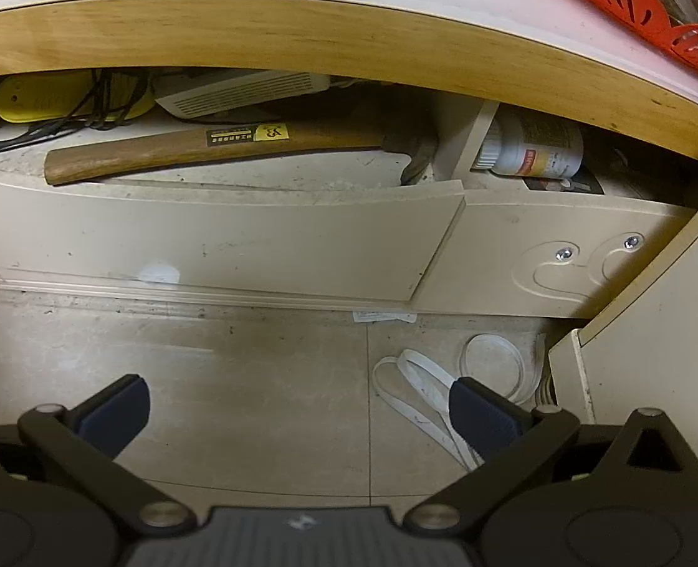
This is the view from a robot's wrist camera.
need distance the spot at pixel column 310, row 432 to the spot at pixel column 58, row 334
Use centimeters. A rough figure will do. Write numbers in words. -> thirty centimetres
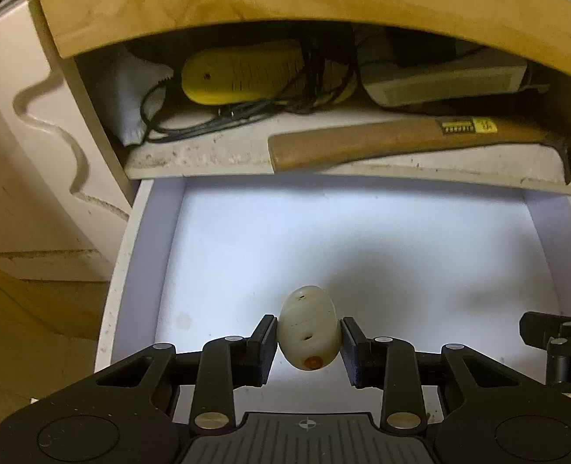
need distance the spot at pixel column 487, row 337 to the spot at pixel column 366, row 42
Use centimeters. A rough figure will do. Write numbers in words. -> twenty-eight centimetres
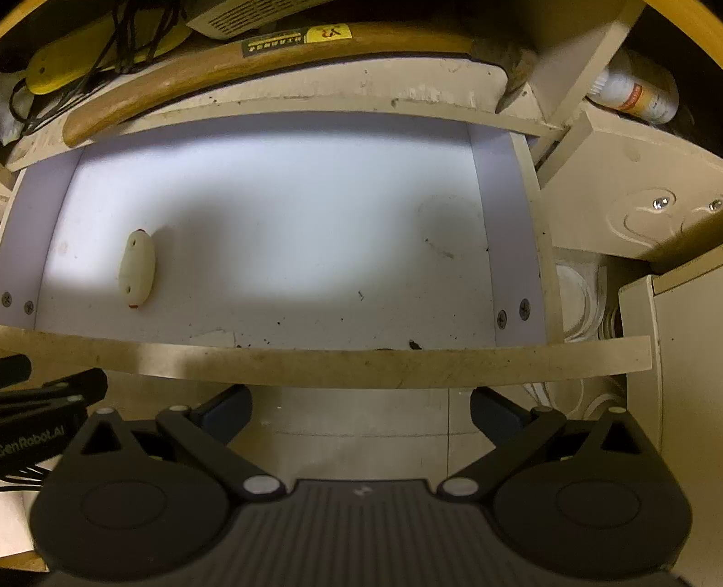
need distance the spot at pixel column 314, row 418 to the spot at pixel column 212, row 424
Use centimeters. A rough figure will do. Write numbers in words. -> twenty-two centimetres
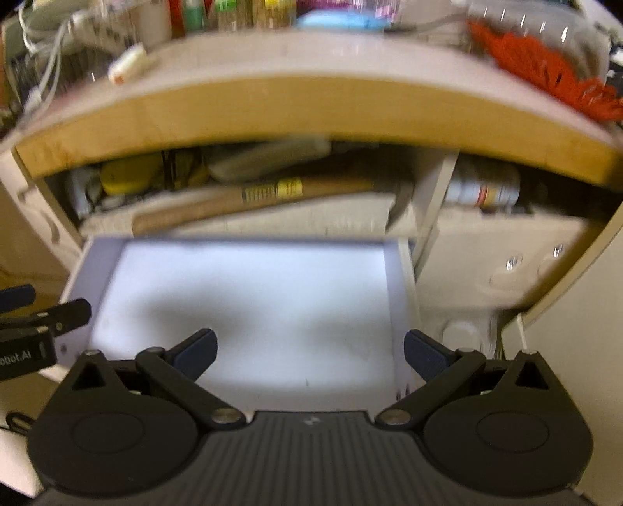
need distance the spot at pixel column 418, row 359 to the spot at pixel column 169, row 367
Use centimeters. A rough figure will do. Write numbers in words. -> ten centimetres
